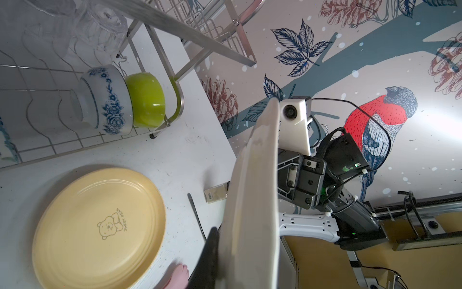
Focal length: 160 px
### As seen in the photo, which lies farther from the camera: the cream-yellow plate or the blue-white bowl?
The cream-yellow plate.

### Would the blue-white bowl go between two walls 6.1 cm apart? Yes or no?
No.

